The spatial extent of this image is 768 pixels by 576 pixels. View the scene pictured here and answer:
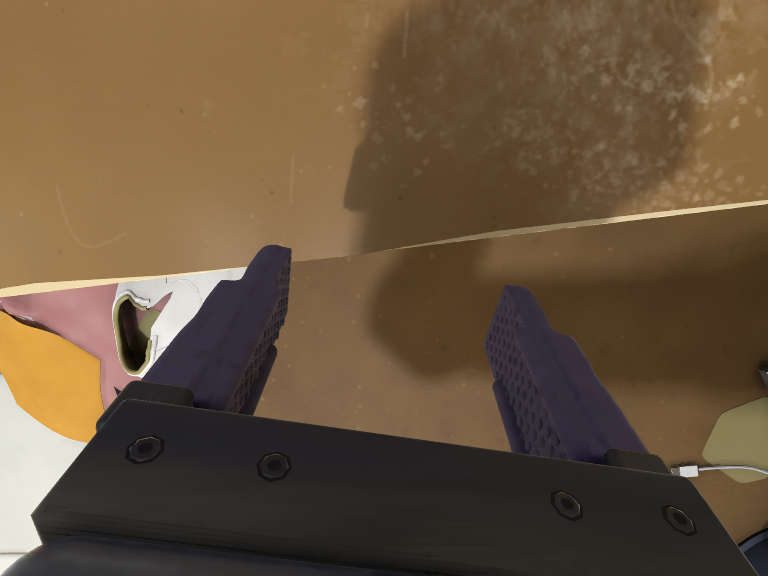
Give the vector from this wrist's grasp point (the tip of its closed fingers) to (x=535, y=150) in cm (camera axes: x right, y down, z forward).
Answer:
(7.2, -7.3, 5.0)

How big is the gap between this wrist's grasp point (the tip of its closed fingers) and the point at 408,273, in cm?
36.8

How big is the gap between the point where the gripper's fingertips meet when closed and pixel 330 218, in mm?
87

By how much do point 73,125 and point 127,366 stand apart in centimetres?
39.0

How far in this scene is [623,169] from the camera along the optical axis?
0.655 feet

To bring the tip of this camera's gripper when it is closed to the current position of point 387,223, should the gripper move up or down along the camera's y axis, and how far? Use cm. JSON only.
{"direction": "up", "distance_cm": 3.8}

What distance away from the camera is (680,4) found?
187mm

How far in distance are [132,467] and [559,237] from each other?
507 mm

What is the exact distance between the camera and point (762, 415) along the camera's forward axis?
1.594 ft

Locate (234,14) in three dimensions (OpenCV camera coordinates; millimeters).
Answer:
(-78, -143, 214)

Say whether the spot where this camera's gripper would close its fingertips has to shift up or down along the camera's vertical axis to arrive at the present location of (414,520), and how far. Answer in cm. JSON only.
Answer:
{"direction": "down", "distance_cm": 2.7}

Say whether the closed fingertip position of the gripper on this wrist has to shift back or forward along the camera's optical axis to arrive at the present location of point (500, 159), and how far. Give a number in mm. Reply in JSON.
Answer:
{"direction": "forward", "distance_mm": 53}

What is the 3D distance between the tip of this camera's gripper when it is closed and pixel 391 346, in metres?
0.389

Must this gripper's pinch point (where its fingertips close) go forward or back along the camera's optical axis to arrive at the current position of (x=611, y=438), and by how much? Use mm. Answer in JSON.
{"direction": "back", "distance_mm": 66}

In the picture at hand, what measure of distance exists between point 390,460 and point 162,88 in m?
0.245

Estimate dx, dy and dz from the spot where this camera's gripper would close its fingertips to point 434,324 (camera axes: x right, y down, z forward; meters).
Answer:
(0.061, 0.043, 0.371)

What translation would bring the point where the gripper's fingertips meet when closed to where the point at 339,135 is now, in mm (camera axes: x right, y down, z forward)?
(-27, -84, 62)

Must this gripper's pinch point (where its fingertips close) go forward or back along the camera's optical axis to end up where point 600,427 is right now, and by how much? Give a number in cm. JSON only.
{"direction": "back", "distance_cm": 6.3}

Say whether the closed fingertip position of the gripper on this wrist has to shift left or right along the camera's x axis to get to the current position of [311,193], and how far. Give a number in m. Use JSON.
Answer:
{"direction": "left", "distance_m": 0.043}

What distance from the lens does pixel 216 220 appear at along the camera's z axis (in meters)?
0.231
